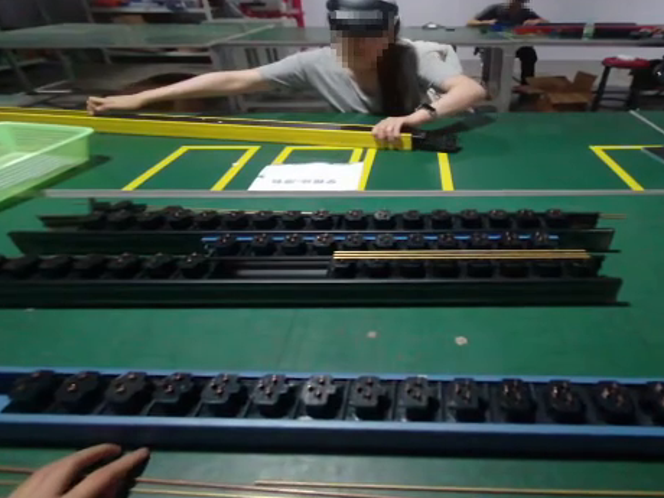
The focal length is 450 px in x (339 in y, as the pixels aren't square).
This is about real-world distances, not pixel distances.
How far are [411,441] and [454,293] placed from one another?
0.218 metres

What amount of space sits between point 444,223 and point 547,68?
387.5 centimetres

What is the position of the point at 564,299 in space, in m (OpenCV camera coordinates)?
(0.292, 0.086, 0.552)

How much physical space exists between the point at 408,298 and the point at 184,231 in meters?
0.377

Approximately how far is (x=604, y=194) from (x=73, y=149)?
1142mm

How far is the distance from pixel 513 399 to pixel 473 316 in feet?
0.578

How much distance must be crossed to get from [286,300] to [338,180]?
16.99 inches

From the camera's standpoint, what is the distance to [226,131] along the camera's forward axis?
109.9 centimetres

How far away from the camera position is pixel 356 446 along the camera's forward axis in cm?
43.9

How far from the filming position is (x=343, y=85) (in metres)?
1.307

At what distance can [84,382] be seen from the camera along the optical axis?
19.59 inches

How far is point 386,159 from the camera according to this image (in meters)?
1.048

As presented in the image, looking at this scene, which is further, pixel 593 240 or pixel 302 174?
pixel 302 174

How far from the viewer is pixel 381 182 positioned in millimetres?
952

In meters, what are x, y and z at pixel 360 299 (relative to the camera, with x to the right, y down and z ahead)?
(0.040, 0.078, 0.591)

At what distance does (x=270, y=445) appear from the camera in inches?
18.04

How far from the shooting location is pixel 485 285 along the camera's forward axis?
0.564 m

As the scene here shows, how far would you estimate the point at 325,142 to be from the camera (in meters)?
1.082

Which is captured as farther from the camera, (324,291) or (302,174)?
(302,174)

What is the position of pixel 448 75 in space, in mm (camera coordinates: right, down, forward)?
(328, -661, 1166)
